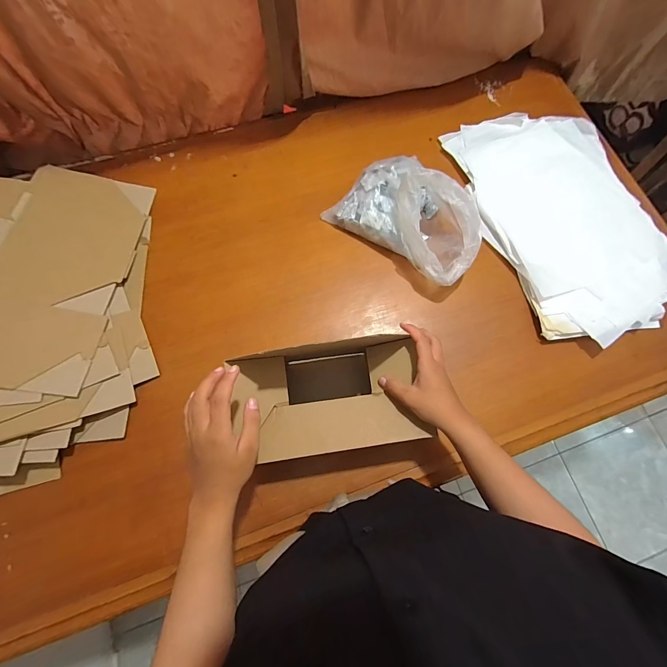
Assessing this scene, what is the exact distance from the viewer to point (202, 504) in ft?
1.21

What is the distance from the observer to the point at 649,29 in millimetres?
719

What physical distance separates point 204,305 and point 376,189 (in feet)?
1.21

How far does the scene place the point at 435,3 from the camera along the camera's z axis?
0.58 metres

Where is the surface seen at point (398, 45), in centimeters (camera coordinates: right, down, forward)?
(13.0, -56.8, 66.0)

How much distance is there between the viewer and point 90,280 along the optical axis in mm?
597

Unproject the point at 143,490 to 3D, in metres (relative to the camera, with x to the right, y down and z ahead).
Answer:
(-0.288, 0.239, 0.538)

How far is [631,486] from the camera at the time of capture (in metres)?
1.22

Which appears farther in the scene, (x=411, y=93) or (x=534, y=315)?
(x=411, y=93)

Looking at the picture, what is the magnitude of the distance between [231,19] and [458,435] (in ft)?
2.30

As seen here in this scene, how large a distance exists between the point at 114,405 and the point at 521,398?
2.131ft

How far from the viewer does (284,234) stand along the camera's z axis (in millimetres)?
648

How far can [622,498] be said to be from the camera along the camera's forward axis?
120.3cm

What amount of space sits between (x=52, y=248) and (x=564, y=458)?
1.62 meters

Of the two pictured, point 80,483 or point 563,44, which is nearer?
point 80,483

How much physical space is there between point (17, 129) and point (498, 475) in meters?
1.09

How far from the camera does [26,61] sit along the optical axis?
1.910 feet

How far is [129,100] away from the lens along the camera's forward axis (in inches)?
25.52

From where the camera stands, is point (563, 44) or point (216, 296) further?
point (563, 44)

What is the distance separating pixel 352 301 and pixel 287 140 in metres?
0.40

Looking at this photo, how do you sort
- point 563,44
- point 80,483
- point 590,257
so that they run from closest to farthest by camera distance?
point 80,483
point 590,257
point 563,44

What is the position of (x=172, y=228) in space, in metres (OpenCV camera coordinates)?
(-0.302, -0.198, 0.659)

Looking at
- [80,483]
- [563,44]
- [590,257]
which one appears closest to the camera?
[80,483]
